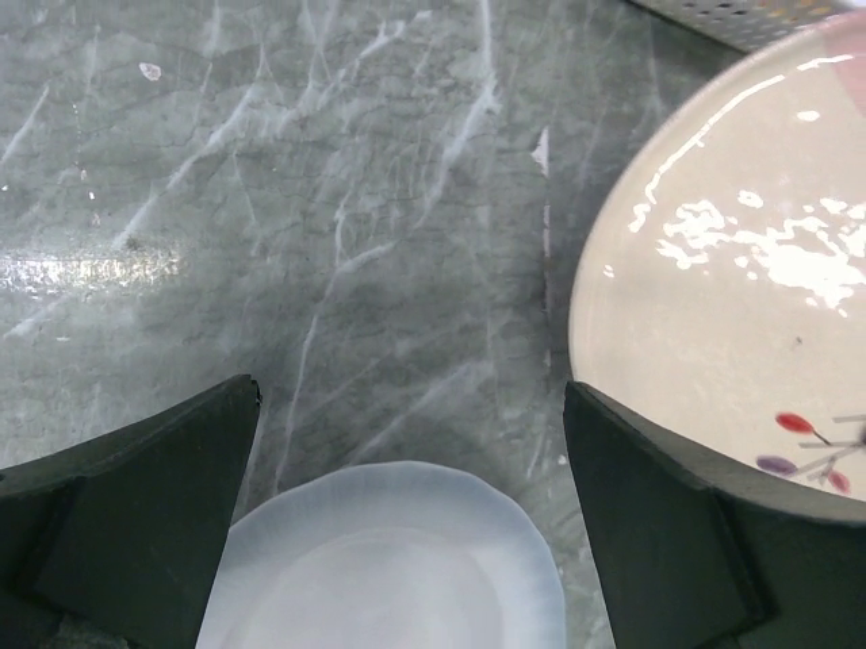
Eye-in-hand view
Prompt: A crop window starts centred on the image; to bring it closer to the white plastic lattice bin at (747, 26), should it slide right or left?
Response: right

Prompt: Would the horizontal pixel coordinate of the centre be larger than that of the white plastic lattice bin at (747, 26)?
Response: no

